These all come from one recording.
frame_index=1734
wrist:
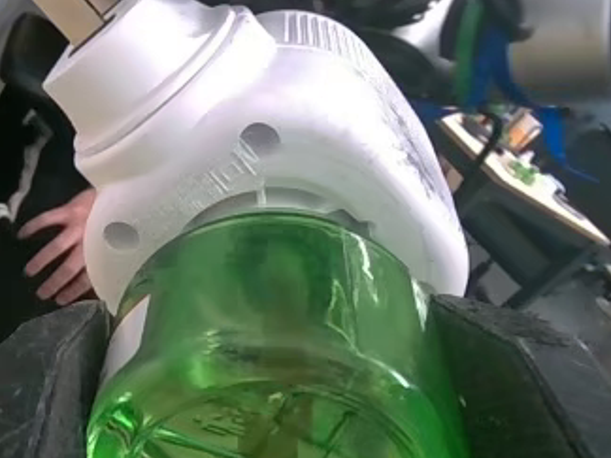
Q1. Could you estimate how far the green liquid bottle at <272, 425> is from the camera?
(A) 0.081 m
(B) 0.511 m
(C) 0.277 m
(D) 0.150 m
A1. A

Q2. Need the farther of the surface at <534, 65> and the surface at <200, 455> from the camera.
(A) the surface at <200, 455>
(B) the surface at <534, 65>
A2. B

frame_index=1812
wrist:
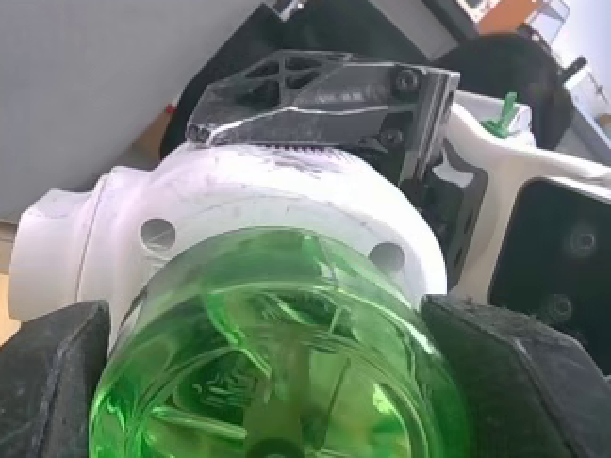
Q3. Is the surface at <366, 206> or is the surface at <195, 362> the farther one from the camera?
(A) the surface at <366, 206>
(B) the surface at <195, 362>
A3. A

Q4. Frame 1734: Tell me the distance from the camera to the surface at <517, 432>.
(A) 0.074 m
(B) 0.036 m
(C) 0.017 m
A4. A

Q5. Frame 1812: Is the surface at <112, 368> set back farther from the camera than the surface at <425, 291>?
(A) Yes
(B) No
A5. B

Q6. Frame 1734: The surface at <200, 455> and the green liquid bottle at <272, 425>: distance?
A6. 0.009 m

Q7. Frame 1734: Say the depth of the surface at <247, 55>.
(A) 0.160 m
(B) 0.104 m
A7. B

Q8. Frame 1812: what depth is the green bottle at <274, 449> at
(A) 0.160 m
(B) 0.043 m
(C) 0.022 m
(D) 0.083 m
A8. D

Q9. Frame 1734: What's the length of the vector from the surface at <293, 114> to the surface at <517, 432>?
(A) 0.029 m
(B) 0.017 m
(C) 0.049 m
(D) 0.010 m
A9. C

